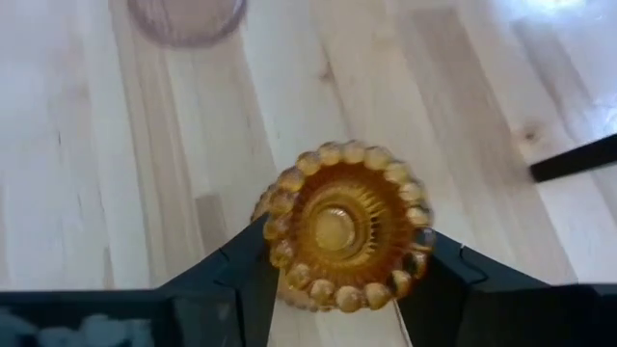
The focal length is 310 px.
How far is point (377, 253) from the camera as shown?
0.08 meters

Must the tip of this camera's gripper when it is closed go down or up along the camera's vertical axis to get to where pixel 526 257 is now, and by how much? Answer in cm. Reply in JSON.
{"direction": "down", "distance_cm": 2.6}

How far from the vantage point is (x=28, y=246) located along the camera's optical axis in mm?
148

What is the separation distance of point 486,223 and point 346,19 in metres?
0.14

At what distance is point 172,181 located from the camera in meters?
0.16

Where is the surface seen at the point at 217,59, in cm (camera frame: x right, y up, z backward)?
(-5.1, 6.3, -17.6)

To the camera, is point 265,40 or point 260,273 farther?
point 265,40

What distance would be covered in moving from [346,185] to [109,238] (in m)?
0.13

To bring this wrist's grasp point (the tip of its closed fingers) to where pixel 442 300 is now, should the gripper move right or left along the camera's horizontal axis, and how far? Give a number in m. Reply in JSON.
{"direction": "right", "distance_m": 0.019}

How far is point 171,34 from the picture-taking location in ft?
0.59

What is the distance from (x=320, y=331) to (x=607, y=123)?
0.647 feet

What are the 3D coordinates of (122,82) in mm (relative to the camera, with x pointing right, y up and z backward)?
(-101, 49, -171)

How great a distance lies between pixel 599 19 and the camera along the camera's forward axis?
19.5cm

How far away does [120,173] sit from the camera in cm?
15.9

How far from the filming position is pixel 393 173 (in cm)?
7.7

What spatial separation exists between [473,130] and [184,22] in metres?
0.18

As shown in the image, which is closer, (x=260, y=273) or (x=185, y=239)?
(x=260, y=273)

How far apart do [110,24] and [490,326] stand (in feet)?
0.72

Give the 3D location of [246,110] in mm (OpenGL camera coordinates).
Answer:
(-33, 33, -170)

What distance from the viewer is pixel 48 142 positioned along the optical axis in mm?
161

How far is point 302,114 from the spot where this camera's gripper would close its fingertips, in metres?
0.08

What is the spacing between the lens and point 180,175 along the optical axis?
160 millimetres

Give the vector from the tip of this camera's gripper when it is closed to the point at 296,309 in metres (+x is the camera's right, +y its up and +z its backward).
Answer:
(-0.015, -0.047, -0.038)

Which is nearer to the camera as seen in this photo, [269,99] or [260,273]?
[260,273]

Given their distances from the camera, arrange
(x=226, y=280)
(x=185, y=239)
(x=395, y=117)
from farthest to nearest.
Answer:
(x=395, y=117) > (x=185, y=239) > (x=226, y=280)

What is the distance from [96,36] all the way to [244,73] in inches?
3.44

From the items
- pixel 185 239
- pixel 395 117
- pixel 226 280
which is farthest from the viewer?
pixel 395 117
